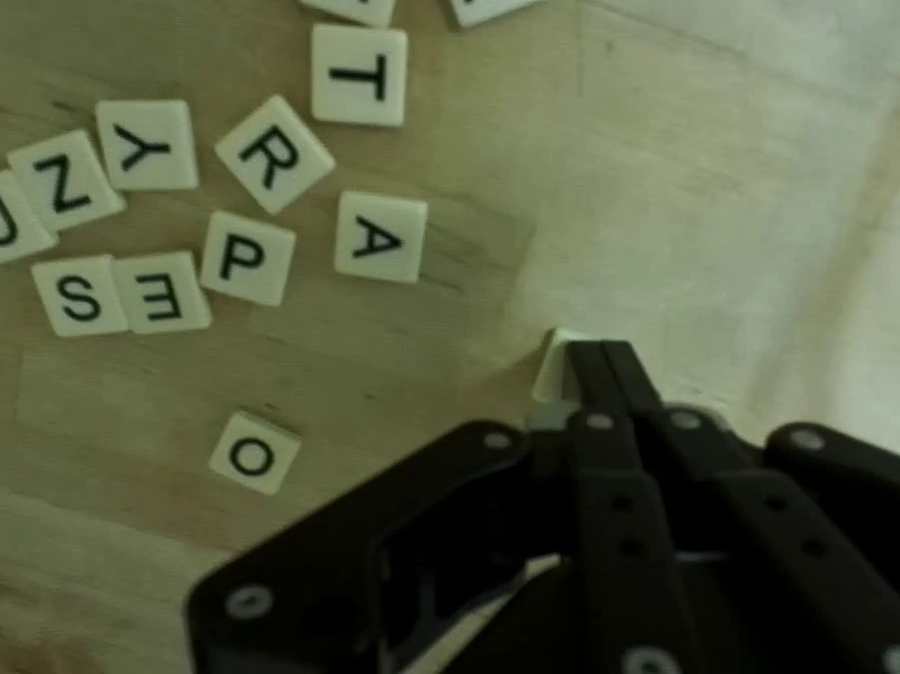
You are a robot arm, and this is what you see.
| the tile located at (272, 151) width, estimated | 0.019 meters |
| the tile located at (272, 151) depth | 0.155 meters |
